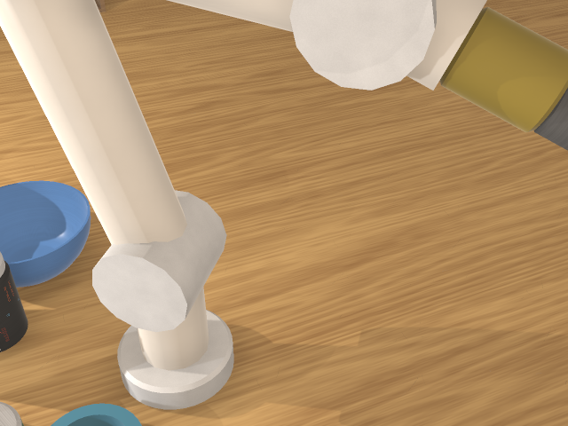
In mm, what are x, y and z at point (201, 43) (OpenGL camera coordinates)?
(-187, 385, -1457)

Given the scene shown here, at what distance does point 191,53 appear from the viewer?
55.64 inches

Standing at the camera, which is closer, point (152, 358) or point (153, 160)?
point (153, 160)

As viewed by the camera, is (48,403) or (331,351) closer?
(48,403)

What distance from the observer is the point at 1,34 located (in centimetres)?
150.4

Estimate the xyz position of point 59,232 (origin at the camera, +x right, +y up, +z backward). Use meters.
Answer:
(-0.309, -0.028, -0.885)

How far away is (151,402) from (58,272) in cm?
23.0

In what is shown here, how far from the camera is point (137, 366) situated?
0.67m

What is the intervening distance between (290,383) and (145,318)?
0.19m

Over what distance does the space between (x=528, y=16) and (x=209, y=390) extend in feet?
4.39

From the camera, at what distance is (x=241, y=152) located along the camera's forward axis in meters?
1.08

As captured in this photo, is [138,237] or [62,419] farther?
[62,419]

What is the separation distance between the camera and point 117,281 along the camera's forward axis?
58.3cm

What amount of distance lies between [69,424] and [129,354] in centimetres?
9.1

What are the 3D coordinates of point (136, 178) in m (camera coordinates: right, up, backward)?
(-0.125, 0.029, -0.543)

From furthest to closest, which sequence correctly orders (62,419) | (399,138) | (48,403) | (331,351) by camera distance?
(399,138), (331,351), (48,403), (62,419)

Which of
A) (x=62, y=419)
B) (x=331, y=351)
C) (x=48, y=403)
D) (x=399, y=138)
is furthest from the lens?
(x=399, y=138)

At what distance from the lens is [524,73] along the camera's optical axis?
416 mm

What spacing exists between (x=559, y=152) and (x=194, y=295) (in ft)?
2.48

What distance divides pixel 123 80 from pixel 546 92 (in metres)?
0.32

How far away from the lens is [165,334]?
2.086ft

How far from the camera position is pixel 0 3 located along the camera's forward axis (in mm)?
462

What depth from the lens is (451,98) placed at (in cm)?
124.0
